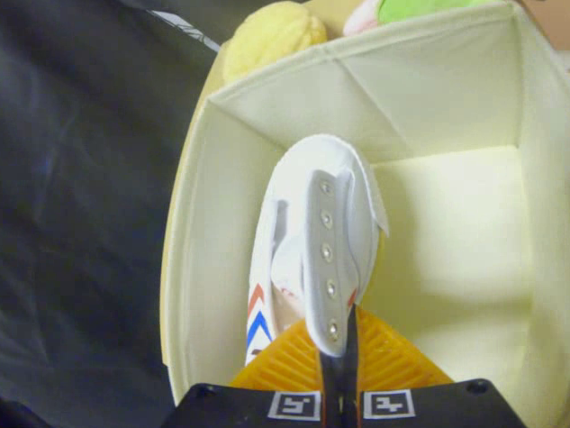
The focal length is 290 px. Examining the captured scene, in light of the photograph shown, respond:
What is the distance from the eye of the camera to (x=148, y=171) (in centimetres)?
60.0

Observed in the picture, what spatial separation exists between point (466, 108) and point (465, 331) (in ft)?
0.611

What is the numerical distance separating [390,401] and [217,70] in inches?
27.00

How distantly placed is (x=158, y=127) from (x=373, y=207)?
0.623 meters

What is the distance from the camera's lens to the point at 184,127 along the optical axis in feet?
2.159

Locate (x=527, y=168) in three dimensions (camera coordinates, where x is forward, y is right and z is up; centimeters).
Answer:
(15.0, 16.3, 3.5)

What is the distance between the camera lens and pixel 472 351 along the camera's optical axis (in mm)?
172

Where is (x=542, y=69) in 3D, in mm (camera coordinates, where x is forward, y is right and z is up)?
(70, 99, 66)

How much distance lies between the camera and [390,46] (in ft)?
0.360

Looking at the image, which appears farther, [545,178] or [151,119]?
[151,119]

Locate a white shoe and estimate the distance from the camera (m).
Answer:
(312, 223), 0.117 m

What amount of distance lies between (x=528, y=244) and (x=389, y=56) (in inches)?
6.84

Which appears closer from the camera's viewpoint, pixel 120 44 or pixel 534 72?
pixel 534 72

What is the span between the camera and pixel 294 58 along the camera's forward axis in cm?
13.3

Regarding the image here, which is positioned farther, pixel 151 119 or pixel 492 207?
pixel 151 119

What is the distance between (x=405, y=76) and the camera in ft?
0.424

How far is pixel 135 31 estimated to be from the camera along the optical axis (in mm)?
533

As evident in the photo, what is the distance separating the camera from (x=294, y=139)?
0.216 metres

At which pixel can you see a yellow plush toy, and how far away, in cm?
[271,34], 29.7 cm
